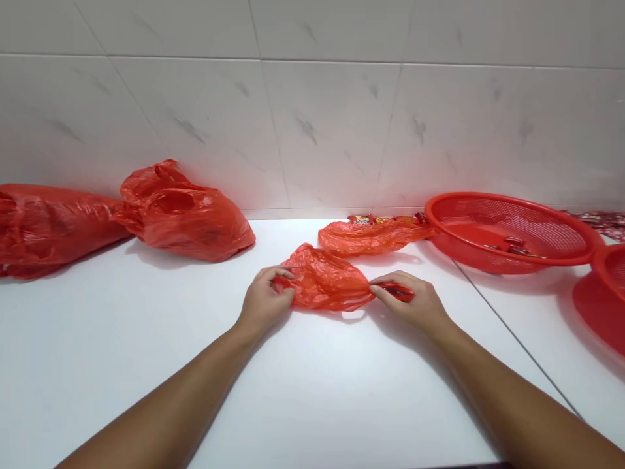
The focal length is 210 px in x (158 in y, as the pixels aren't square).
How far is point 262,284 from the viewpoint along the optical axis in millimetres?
353

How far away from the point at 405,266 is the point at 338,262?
0.17 meters

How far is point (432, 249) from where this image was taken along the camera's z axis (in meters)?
0.51

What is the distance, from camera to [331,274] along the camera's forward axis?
43.2cm

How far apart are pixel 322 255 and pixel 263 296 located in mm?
175

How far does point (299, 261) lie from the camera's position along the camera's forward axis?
451 millimetres

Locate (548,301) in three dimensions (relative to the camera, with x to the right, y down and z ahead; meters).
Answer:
(0.474, 0.181, 0.360)

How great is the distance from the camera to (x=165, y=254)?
0.56 metres

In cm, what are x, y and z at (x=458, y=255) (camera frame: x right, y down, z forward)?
(36.0, 7.1, 46.9)

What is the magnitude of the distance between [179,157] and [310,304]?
0.53 m

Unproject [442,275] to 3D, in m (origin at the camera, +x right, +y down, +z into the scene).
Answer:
(0.294, 0.122, 0.434)

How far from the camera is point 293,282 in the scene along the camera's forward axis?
1.380ft

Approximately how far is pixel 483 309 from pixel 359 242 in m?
0.32

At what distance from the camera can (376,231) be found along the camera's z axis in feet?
1.80

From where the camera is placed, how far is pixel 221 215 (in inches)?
18.22

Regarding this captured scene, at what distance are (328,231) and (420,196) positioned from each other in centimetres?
31.5

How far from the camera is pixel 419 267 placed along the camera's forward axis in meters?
0.46
